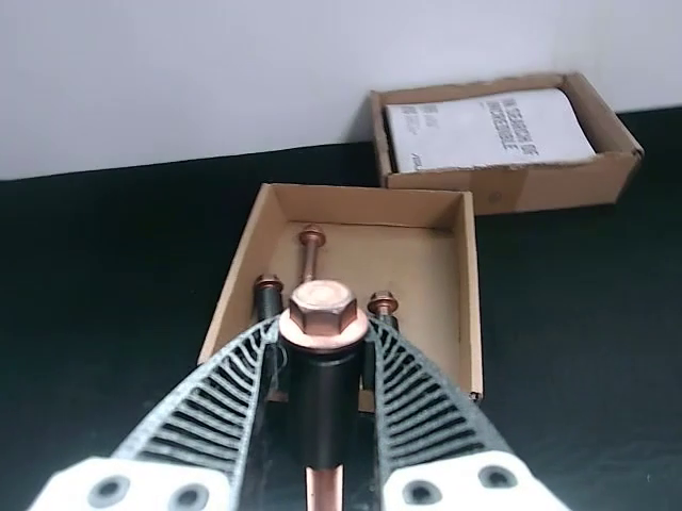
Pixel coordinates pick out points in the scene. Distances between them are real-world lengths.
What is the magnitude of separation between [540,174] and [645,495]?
20.3 centimetres

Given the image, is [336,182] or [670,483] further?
[336,182]

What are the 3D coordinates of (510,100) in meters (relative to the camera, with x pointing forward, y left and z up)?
(0.398, -0.144, 0.122)

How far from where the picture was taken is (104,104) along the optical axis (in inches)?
16.87

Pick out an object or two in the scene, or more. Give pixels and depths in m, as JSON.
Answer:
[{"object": "black cylindrical sleeve", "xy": [320, 398], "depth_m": 0.122}]

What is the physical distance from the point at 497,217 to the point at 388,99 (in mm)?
137

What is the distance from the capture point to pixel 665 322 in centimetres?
30.4

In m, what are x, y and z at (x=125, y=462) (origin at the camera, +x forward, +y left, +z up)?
(0.077, 0.033, -0.034)

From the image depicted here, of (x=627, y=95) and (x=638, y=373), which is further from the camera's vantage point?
(x=627, y=95)

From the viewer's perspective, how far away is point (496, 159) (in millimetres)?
355

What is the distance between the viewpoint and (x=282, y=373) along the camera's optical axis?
0.12m

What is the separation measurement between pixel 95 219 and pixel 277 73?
20.9cm

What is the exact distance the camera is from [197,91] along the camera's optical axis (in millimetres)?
420

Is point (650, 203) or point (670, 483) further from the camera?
point (650, 203)

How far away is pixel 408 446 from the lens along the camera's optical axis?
0.09 metres

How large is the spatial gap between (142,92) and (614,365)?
1.354ft

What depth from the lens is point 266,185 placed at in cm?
35.8

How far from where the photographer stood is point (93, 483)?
0.240ft
